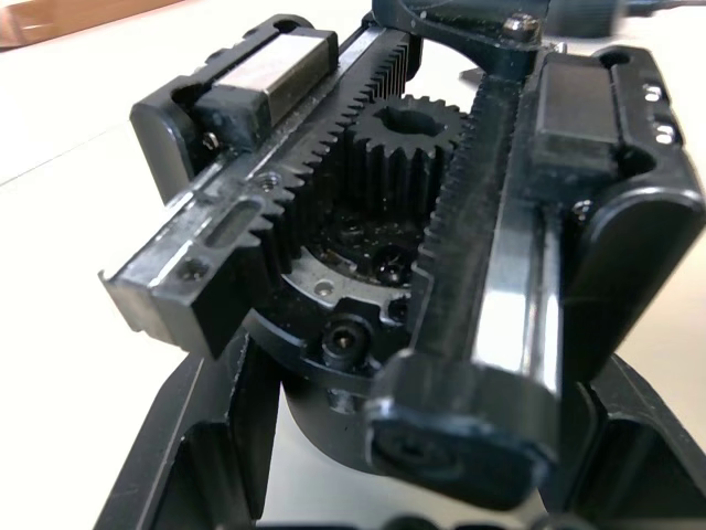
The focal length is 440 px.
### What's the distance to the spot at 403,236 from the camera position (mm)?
67 millimetres

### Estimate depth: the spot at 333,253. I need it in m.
0.07 metres

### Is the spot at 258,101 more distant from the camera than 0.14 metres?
no

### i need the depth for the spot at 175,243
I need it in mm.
54 millimetres

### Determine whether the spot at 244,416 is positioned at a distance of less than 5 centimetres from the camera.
no

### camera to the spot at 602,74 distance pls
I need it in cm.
6 centimetres

